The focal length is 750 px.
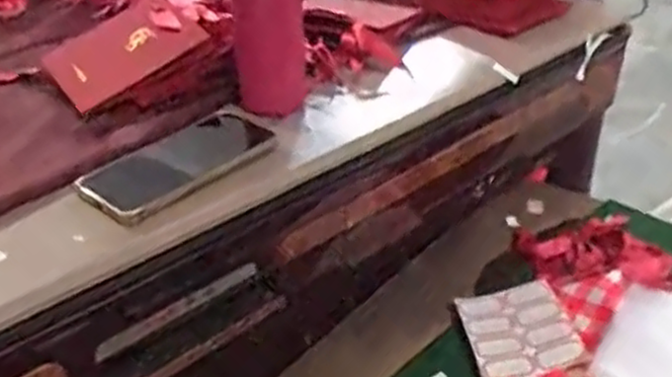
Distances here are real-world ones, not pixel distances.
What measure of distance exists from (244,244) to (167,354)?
108 mm

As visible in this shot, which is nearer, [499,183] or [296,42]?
[296,42]

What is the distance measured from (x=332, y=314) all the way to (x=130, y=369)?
9.34 inches

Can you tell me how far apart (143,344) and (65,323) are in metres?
0.072

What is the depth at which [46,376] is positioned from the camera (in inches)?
21.44

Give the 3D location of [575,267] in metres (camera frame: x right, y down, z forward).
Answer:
(0.288, 0.096, 0.889)

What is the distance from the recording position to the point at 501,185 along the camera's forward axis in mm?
948

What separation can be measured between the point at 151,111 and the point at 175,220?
6.14 inches

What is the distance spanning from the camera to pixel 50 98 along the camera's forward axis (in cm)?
73.7

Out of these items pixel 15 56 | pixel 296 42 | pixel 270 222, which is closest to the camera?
pixel 270 222

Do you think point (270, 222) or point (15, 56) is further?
point (15, 56)

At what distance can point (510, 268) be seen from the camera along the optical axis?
88.5 cm

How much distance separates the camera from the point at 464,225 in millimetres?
978

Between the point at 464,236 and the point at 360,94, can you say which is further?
the point at 464,236

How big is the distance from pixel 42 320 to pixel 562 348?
50.2 cm

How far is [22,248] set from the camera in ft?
1.867

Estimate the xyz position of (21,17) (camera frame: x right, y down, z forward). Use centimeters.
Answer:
(-37.6, -20.5, 93.0)

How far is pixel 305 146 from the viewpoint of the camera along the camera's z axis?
26.45 inches

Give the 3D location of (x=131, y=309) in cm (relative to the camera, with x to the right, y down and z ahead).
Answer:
(-15.3, 9.1, 57.8)

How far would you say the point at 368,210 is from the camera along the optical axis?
730 mm

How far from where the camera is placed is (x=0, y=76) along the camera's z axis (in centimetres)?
82.0

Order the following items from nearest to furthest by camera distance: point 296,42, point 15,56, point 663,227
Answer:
point 296,42 < point 15,56 < point 663,227

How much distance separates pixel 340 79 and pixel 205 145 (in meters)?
0.160
